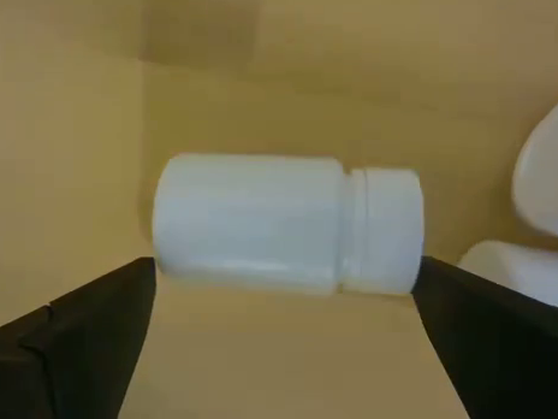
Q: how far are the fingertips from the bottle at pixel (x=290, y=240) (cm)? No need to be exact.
3
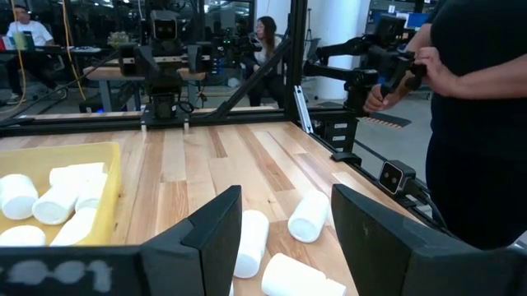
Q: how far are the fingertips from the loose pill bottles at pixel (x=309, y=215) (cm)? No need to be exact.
23
